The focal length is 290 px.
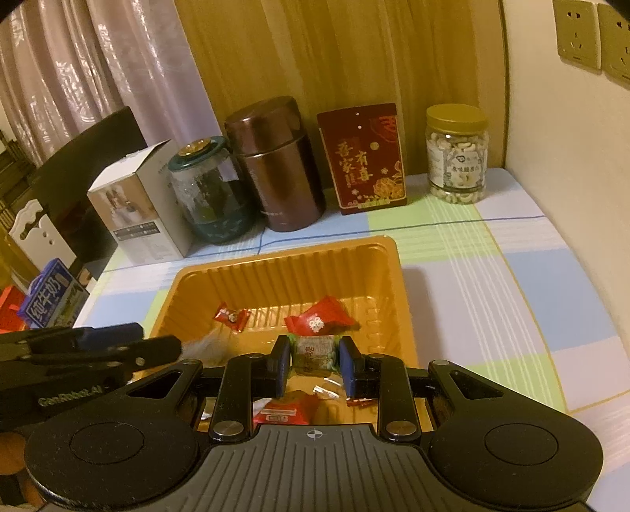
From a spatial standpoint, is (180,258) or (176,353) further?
(180,258)

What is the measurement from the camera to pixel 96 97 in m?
0.986

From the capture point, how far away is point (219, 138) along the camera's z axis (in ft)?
1.371

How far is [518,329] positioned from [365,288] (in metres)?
0.180

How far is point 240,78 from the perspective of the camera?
0.379m

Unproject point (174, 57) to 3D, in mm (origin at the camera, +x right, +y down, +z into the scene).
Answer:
(-634, -974, 952)

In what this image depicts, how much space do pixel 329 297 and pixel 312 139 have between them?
261mm

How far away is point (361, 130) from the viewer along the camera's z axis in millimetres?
352

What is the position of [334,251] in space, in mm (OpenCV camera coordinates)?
(21, -23, 311)

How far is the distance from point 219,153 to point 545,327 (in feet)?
1.570

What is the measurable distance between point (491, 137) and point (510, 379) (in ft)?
1.378

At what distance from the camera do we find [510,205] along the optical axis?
381 mm

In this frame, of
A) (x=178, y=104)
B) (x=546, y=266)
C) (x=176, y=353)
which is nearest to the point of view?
(x=176, y=353)

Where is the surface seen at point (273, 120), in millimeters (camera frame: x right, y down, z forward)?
(-55, -200, 349)

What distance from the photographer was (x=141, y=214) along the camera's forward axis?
41.0cm

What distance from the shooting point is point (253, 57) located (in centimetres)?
35.4

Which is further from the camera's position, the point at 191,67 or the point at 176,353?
the point at 191,67

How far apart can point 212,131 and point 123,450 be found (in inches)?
58.07

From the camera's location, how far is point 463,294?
303 mm

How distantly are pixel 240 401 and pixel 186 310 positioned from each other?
0.998 feet

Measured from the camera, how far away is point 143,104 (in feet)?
3.642

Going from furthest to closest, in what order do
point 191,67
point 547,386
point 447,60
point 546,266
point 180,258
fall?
1. point 191,67
2. point 180,258
3. point 447,60
4. point 546,266
5. point 547,386

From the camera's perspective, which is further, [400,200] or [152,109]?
[152,109]
